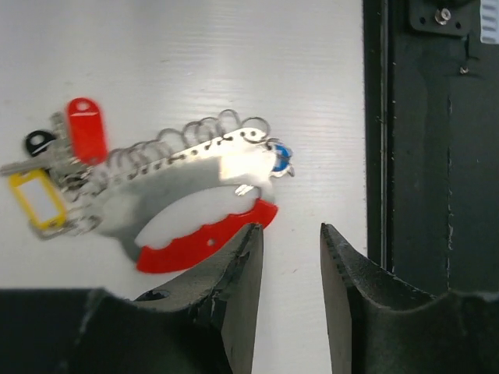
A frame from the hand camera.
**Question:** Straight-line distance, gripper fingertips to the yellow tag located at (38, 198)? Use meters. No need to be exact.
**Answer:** Looks like 0.20 meters.

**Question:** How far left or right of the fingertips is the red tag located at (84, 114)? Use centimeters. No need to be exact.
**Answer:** My estimate is 15 centimeters left.

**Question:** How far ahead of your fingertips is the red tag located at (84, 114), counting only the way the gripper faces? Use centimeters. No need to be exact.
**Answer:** About 12 centimeters.

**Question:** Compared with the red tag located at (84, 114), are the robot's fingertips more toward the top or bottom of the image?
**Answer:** The robot's fingertips are closer to the bottom edge than the red tag located at (84, 114).

